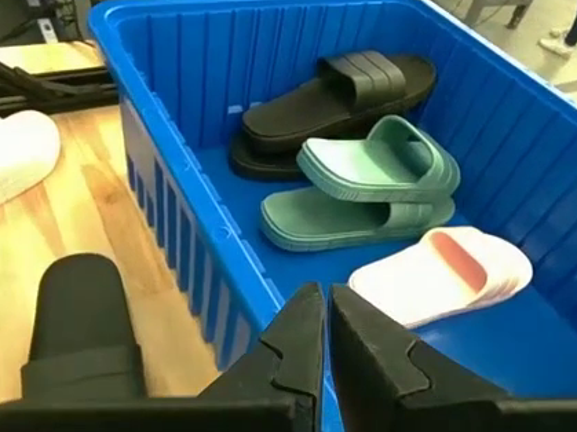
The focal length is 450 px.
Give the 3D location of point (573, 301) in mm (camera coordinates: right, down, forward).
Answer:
(336, 101, 518)

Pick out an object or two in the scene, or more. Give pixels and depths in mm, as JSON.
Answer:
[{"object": "black slide", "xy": [81, 325], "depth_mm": 391}]

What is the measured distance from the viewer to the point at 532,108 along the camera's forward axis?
20.00 inches

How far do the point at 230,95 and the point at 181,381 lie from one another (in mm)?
351

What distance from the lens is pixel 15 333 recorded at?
1.342 ft

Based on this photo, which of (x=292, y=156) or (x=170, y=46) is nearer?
(x=170, y=46)

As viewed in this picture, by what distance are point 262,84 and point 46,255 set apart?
330 mm

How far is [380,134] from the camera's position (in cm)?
54.8

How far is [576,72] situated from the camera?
303.2 cm

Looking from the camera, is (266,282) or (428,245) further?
(428,245)

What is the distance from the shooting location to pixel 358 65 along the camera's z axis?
1.877 ft

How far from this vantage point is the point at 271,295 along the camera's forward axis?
25.0cm

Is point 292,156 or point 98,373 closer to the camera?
point 98,373

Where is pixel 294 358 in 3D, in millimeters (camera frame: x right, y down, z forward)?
(1, 22, 68)

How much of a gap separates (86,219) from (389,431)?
0.514 metres

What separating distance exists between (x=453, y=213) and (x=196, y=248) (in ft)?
1.293

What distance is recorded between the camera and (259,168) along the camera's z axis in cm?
58.1

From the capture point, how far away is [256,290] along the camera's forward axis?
250 millimetres
